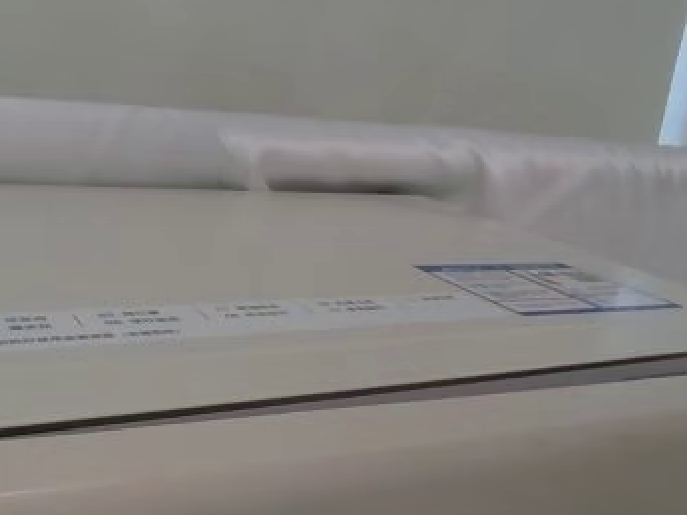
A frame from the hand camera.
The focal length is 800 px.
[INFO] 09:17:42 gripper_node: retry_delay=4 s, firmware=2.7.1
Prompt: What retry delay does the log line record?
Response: 4 s

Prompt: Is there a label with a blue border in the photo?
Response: Yes, a label with a blue border is visible on the right.

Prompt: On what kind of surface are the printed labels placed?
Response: They are on a smooth, off-white, flat panel.

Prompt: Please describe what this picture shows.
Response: The picture shows a slightly blurry, close view of a smooth off-white panel bearing a printed strip and a blue-edged label, with whitish, translucent-looking material behind it and a plain wall in the background.

Prompt: Camera-to-point at (9,137) range?
Response: In camera coordinates, the point at (9,137) has a depth of 0.395 m.

Prompt: what is distance of pixel (195,5) to the camera
Response: In this image, the depth of pixel (195,5) is roughly 0.554 m.

Prompt: Distance from the point at (9,137) to pixel (573,224)?
Response: Going straight from pixel (573,224) to the point at (9,137) covers 0.439 m.

